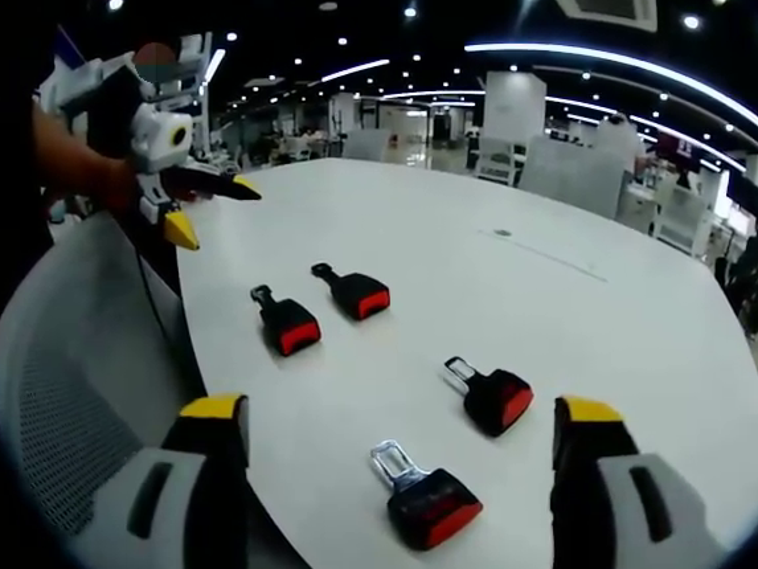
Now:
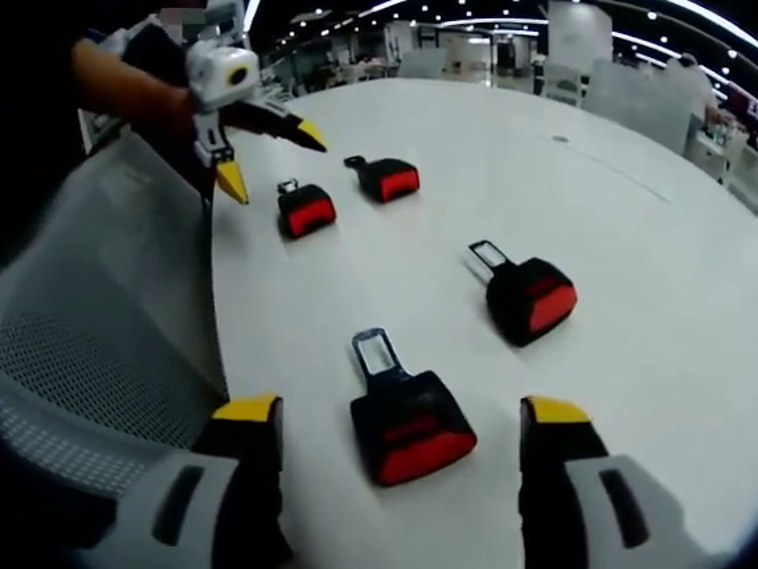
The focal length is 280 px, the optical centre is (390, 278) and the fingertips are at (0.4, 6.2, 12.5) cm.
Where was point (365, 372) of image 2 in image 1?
[389, 477]
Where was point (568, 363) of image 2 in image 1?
[533, 442]
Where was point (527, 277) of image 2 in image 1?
[497, 387]
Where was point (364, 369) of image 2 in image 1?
[387, 475]
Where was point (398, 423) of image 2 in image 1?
[430, 507]
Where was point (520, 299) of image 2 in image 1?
[494, 406]
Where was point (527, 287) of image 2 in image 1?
[499, 394]
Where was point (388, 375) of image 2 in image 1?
[407, 476]
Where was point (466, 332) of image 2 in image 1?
[453, 433]
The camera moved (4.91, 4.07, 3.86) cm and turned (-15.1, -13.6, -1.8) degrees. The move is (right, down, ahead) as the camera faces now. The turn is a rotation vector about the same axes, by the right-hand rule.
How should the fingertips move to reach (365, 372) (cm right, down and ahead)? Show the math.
Same point in image 1: (389, 477)
Lens distortion: large, but it has little effect on this depth
With the camera's turn undone = (389, 477) rotated by (15.1, 13.6, 1.8) degrees = (448, 385)
Parallax in x = 448 - 365 = 83 px
Pixels from centre = 448 - 390 = 58 px
Depth = (focal length * move right - pixels from centre * move ahead) / parallax = (280 * 4.91 - 58 * 3.86) / 83 = (1374.8 - 223.88) / 83 = 1150.92 / 83 = 13.9 cm
Right of the camera ≈ -1.3 cm
Down from the camera ≈ 4.9 cm
From the fingertips = (right, down, depth) - fingertips = (-1.3, 4.9, 13.9) - (0.4, 6.2, 12.5) = (-1.7, -1.3, 1.4) cm
Is that point where the fingertips would close? maybe
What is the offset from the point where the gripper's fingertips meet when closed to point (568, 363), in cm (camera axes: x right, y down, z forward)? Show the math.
Same point in image 1: (533, 442)
Lens distortion: too large to triangulate
Estimated depth ≈ 14.0 cm
Right of the camera ≈ 10.9 cm
Down from the camera ≈ 5.2 cm
From the fingertips = (right, down, depth) - fingertips = (10.9, 5.2, 14.0) - (0.4, 6.2, 12.5) = (10.5, -1.0, 1.5) cm
Is that point where the fingertips would close? no
